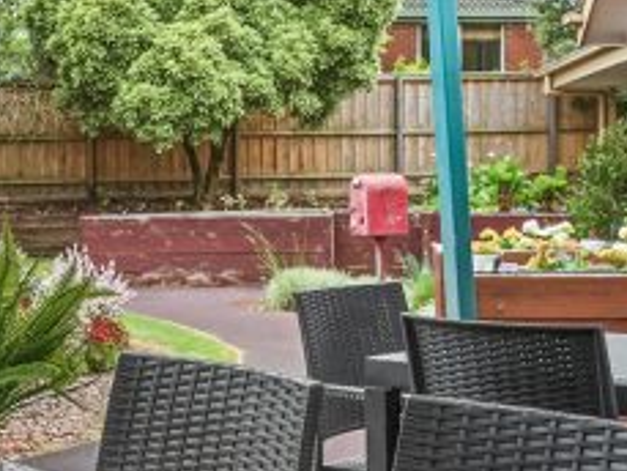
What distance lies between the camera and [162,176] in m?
15.9

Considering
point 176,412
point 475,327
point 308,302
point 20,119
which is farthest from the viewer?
point 20,119

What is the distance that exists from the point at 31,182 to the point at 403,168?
4.26 metres

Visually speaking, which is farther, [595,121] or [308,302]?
[595,121]

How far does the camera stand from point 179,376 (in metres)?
2.41

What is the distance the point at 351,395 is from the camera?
3.60 metres

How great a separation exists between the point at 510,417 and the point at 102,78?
13196mm

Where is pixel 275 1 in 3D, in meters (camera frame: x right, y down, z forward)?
(-0.43, -2.61, 15.54)

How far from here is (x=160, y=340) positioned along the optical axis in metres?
8.31

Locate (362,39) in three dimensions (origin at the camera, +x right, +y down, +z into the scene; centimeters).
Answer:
(54, -218, 1563)

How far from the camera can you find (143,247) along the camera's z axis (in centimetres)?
1277

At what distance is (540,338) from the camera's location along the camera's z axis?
2935 millimetres

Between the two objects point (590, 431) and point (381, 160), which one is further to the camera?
point (381, 160)

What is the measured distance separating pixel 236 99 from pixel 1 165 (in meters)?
2.91

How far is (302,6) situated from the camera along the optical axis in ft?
51.9

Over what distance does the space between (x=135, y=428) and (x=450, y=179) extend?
6.90 ft

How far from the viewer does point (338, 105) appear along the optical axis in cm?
1603

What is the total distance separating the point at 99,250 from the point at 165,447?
416 inches

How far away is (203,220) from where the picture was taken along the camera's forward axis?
12.9m

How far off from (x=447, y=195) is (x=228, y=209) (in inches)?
402

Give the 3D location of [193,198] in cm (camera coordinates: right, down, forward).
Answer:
(-137, -42, 1576)

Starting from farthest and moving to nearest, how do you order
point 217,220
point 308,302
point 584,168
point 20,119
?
point 20,119
point 217,220
point 584,168
point 308,302

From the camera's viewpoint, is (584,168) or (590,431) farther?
(584,168)
